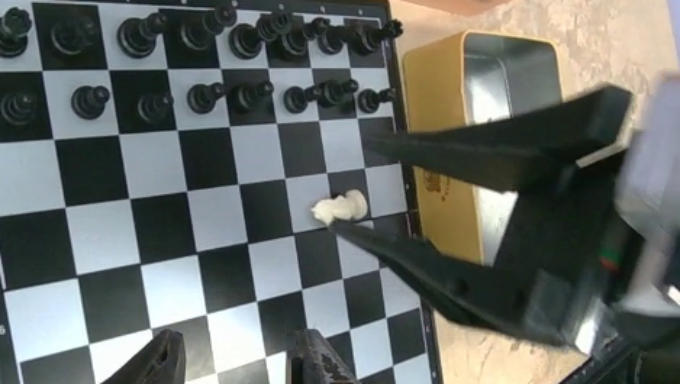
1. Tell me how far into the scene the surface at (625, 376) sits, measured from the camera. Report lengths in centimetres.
Looks like 59.2 centimetres.
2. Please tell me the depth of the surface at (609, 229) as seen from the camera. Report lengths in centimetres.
The surface at (609, 229) sits about 21.0 centimetres away.
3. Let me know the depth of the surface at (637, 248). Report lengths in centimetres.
Roughly 21.0 centimetres from the viewpoint.
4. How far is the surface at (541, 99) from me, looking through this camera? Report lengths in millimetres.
That's 506 millimetres.
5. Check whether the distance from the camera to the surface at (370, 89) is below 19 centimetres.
No.
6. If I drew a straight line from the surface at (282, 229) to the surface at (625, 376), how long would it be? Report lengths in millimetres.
410 millimetres or so.
